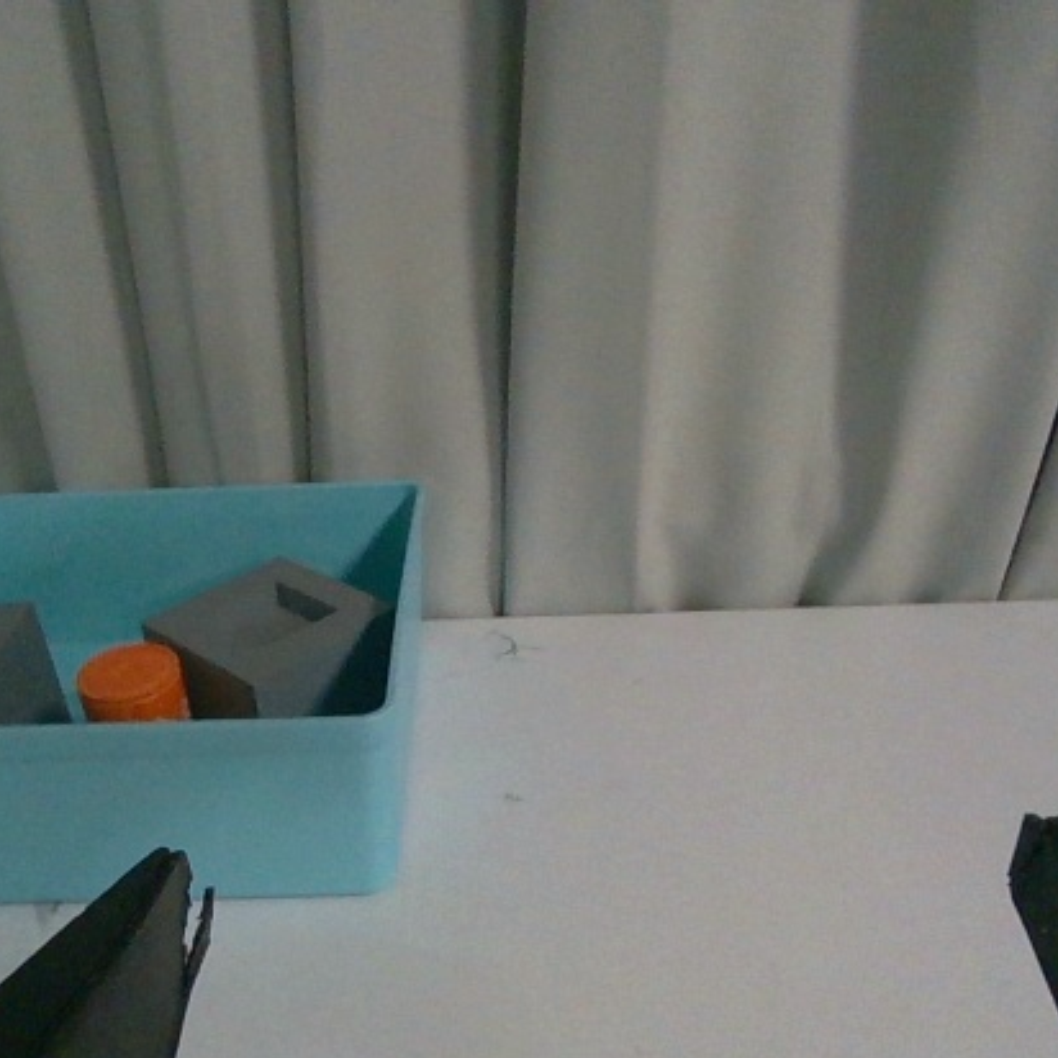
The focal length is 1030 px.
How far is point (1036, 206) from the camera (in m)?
0.506
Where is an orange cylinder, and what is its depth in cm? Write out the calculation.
Position in the image: (132, 681)
Edge pixels: (78, 681), (183, 681)
Span in pixels = 183 − 78 = 105 px
Actual span ≈ 4.6 cm
Distance = focal length × actual span / span in pixels = 1030 × 4.6 / 105 = 45.1 cm
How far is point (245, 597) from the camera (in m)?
0.518
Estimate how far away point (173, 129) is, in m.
0.485
